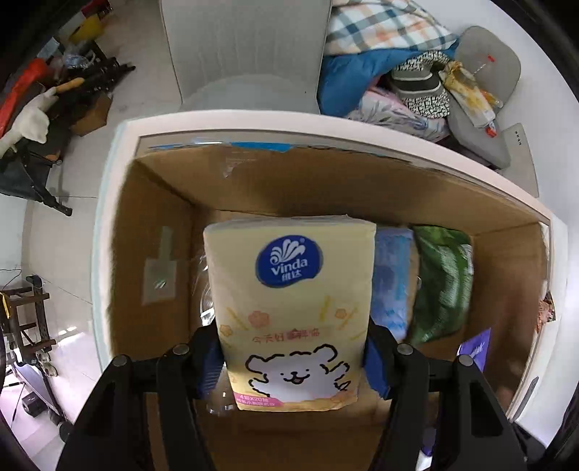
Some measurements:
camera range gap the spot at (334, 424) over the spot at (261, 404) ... 9.9 centimetres.
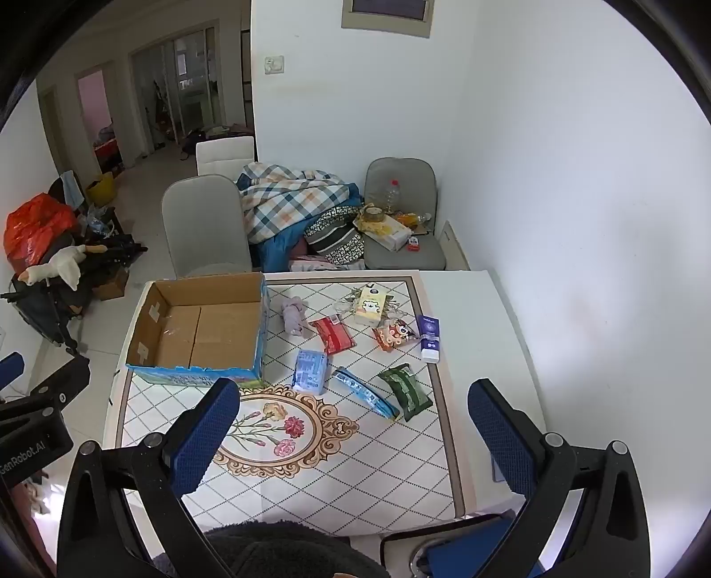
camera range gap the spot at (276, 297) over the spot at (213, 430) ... 63.0 centimetres.
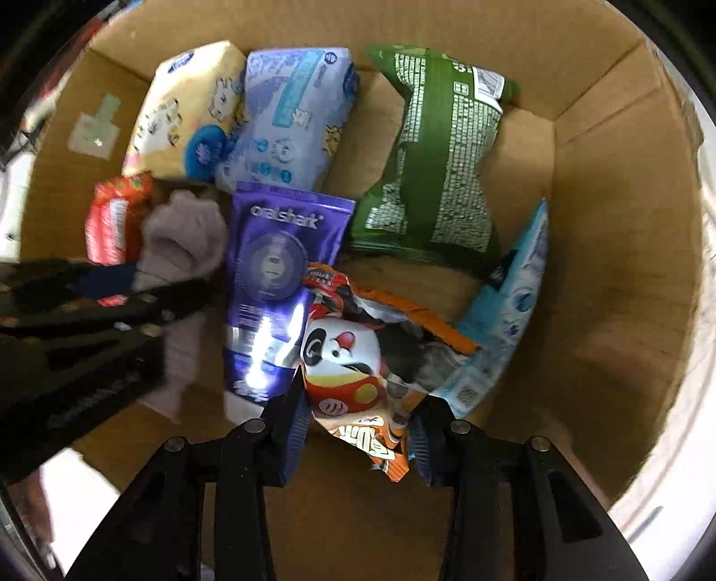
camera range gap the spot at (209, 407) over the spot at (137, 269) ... 4.0 centimetres.
